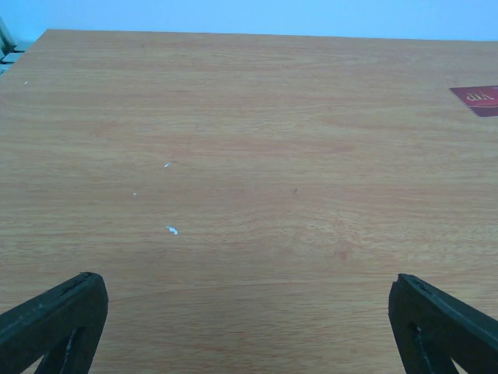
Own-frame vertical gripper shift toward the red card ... Up.
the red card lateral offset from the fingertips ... Right 24.7cm.
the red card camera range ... 32.3cm.
